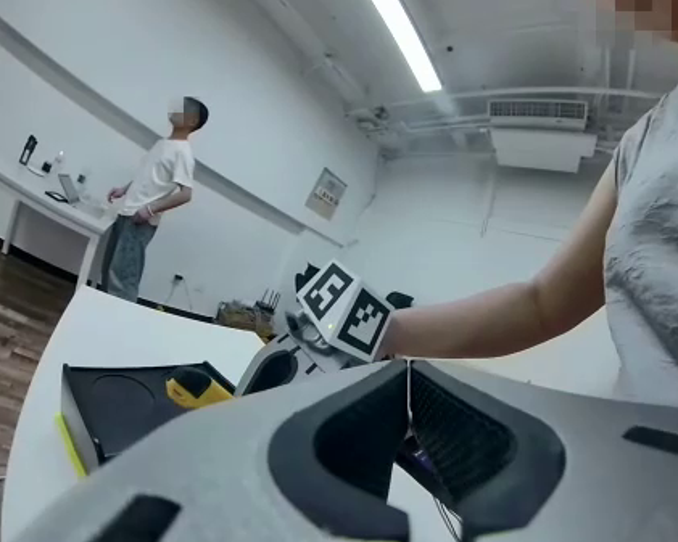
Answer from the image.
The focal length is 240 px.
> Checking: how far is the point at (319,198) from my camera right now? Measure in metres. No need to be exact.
2.7m
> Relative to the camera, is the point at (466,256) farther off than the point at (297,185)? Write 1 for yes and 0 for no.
0
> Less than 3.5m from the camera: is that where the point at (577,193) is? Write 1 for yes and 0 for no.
1
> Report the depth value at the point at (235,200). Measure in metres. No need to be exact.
2.3m
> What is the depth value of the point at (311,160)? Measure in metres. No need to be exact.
2.5m
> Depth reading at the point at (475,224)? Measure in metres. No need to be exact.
2.1m
